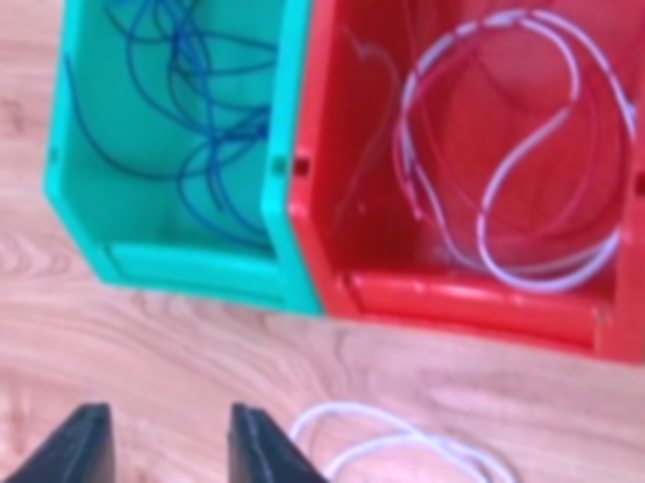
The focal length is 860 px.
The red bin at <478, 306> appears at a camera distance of 32.6 cm.
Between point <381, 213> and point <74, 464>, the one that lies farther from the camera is point <381, 213>.
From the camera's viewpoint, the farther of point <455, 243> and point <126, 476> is point <126, 476>.
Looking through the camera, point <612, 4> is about 35.4 cm away.
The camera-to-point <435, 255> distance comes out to 37.4 cm.
